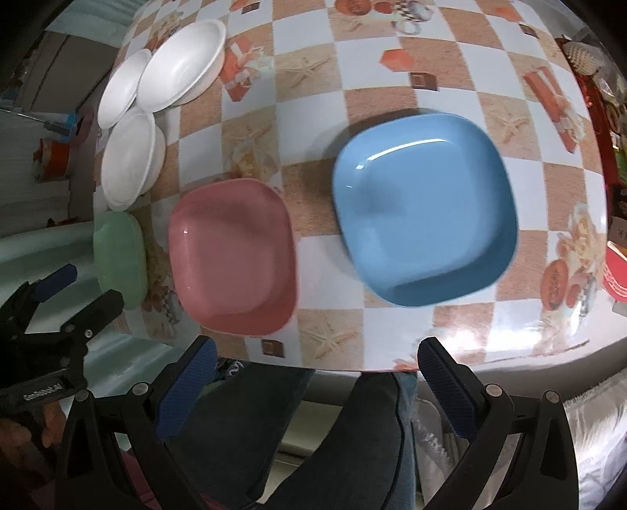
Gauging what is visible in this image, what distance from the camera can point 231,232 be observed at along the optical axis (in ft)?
0.819

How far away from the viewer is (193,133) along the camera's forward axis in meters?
0.236

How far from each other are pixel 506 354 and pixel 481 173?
19.7cm

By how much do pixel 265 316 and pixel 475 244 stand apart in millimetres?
223

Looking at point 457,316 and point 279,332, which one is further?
point 279,332

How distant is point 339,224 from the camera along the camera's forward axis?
8.59 inches

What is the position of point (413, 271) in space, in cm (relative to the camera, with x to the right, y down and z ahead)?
(9.1, 0.5, 20.8)

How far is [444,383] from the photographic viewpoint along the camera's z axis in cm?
7.4

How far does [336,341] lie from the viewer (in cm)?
24.3

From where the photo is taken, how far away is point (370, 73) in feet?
0.575

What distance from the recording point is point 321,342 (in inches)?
9.77

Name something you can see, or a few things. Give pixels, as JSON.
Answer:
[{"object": "red mat", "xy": [617, 270]}]

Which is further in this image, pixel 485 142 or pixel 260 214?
pixel 260 214

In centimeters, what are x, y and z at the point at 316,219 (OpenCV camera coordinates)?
(0.3, -4.4, 22.3)

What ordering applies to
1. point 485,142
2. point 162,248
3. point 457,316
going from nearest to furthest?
point 485,142 < point 457,316 < point 162,248

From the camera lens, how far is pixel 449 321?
0.208 m

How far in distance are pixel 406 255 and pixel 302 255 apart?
0.098 meters

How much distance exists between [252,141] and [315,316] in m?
0.192
